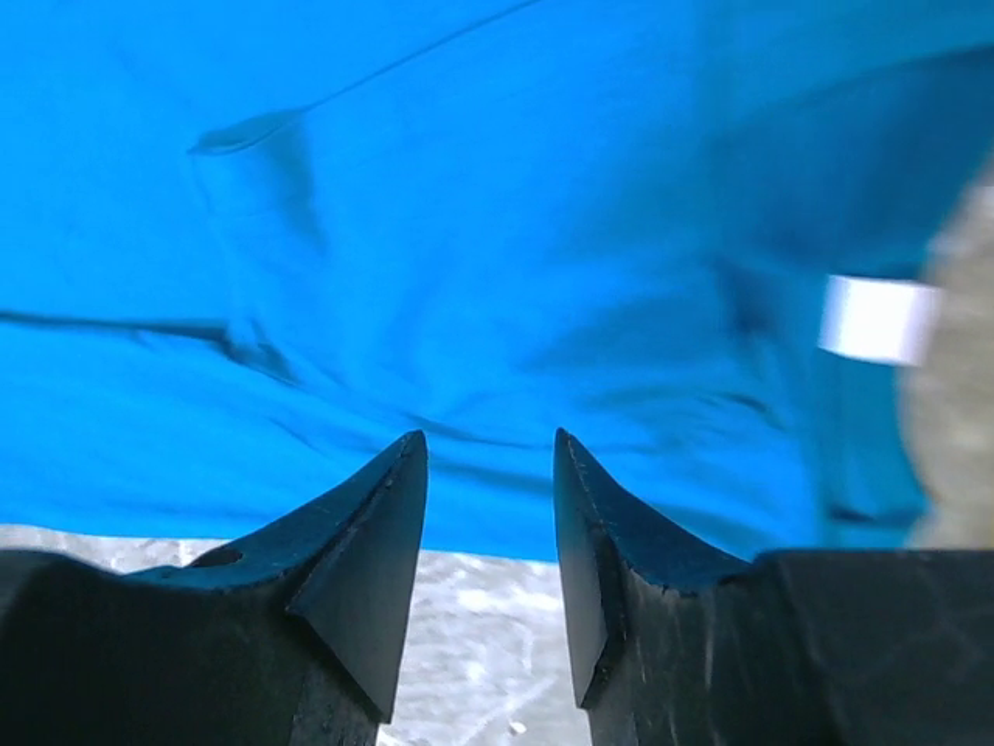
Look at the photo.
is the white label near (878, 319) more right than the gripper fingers yes
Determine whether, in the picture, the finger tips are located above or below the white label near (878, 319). The finger tips appear below the white label near (878, 319) in the picture.
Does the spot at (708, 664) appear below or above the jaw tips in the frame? The spot at (708, 664) appears below the jaw tips in the frame.
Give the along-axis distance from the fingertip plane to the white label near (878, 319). About 2.2 in along the axis.
